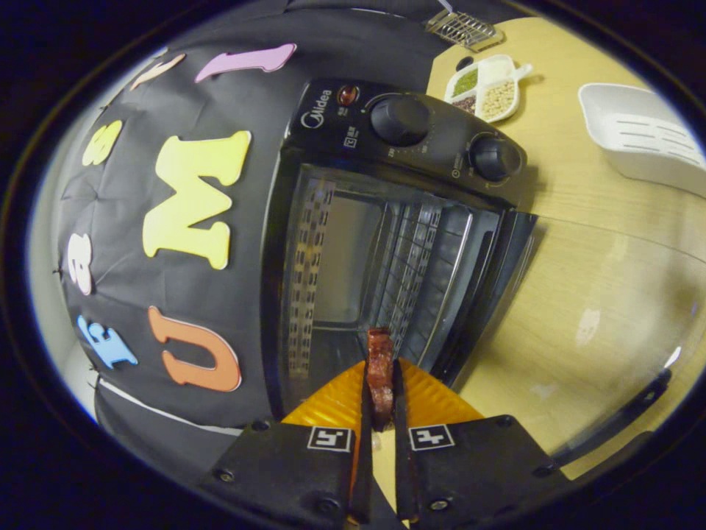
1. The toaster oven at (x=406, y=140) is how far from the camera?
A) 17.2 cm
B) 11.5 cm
B) 11.5 cm
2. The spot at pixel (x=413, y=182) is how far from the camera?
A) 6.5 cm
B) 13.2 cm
B) 13.2 cm
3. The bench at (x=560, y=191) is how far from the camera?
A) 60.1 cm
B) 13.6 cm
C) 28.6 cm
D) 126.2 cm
B) 13.6 cm
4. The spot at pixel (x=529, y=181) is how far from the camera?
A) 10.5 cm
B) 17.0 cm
B) 17.0 cm
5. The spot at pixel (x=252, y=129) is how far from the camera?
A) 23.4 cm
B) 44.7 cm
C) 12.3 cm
B) 44.7 cm
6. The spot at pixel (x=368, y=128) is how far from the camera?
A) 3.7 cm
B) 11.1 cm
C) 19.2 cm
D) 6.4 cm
B) 11.1 cm
